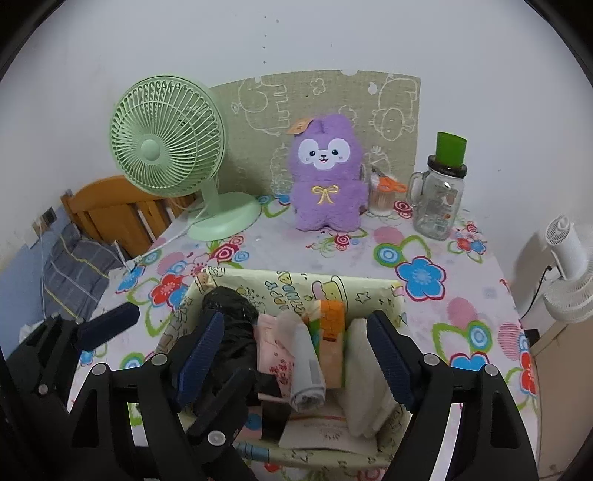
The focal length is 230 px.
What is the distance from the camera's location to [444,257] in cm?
32.7

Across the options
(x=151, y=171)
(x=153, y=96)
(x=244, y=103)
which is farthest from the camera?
(x=244, y=103)

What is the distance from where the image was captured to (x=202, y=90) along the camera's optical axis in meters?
0.231

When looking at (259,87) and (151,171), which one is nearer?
(151,171)

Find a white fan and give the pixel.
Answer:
(571, 266)

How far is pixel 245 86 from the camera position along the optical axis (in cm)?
37.4

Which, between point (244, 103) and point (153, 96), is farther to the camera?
point (244, 103)

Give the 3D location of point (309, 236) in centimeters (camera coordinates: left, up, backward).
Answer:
(-2.6, 3.1, -40.5)

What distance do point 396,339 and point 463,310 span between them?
0.835 feet

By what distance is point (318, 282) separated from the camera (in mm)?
200

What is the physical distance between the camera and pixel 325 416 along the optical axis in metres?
0.132

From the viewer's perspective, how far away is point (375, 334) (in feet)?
0.333

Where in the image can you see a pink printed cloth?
[274, 355]

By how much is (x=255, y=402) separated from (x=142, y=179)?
36.6cm

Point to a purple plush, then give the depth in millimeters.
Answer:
(326, 181), 365 millimeters

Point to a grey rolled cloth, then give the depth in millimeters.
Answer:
(308,374), 129 millimeters

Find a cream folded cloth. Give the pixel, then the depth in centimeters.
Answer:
[367,392], 11.8 centimeters

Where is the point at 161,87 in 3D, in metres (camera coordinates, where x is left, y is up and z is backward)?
(0.183, 0.228, -0.210)

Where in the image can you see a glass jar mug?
(439, 200)

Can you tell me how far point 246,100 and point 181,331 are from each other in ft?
1.482

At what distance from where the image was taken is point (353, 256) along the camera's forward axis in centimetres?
35.4

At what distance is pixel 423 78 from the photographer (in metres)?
0.286

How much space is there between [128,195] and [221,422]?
789 mm
